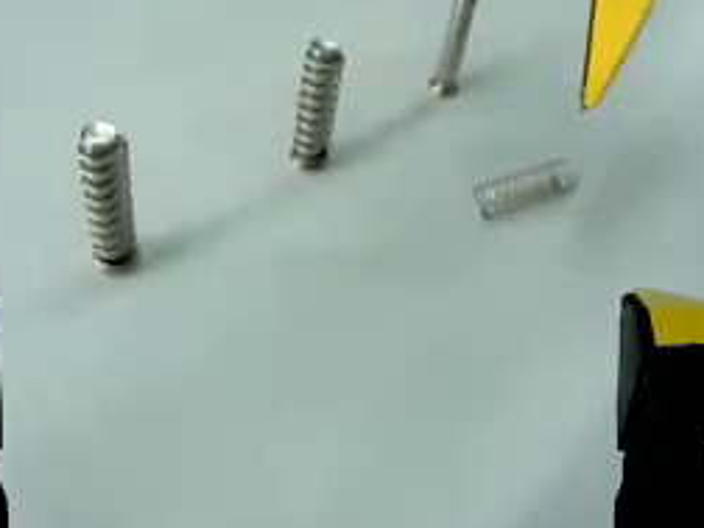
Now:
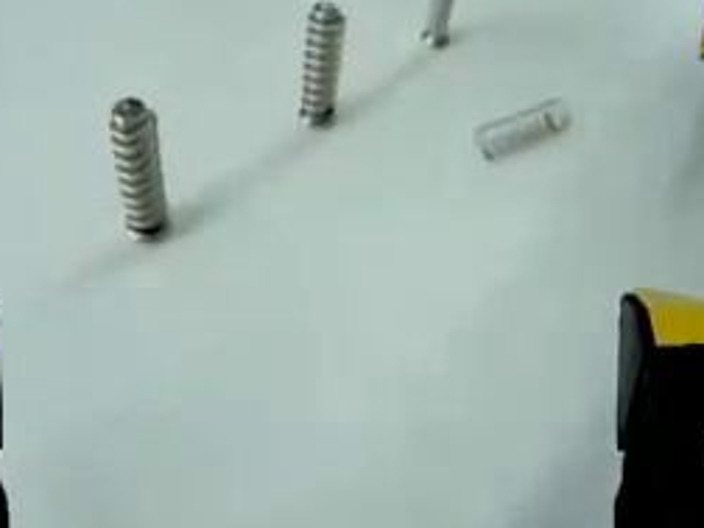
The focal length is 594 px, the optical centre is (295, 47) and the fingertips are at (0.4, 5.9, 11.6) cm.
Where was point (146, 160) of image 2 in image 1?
[115, 188]
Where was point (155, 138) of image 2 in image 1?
[125, 165]
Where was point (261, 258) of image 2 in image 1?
[232, 304]
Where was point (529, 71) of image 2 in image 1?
[536, 128]
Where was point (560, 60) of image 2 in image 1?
[568, 119]
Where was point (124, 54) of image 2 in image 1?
[121, 76]
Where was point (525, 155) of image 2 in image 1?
[525, 215]
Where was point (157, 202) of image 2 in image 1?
[125, 233]
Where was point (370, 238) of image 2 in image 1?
[351, 294]
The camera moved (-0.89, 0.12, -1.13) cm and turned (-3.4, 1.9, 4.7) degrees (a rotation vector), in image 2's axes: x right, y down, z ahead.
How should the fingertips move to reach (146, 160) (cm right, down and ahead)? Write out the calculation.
In image 1: (115, 188)
Lens distortion: too large to triangulate
Estimated depth ~ 18.7 cm
Right of the camera ~ -4.9 cm
Down from the camera ~ 3.7 cm
From the fingertips = (right, down, depth) - fingertips = (-4.9, 3.7, 18.7) - (0.4, 5.9, 11.6) = (-5.3, -2.2, 7.1) cm
Between the fingers? no
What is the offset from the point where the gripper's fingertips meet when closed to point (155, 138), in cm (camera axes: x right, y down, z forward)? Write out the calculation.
In image 1: (125, 165)
Lens distortion: small
Corrected for the turn = (125, 165) rotated by (3.4, -1.9, -4.7) degrees = (114, 144)
Disparity in x = 114 - 155 = -41 px
Pixels from centre = 114 - 295 = -181 px
Depth = (focal length * move right - pixels from centre * move ahead) / disparity = (594 * (-0.89) - (-181) * (-1.13)) / (-41) = (-528.66 - 204.53) / (-41) = -733.19 / (-41) = 17.9 cm
Right of the camera ~ -4.4 cm
Down from the camera ~ 2.8 cm
From the fingertips = (right, down, depth) - fingertips = (-4.4, 2.8, 17.9) - (0.4, 5.9, 11.6) = (-4.8, -3.1, 6.3) cm
Between the fingers? no
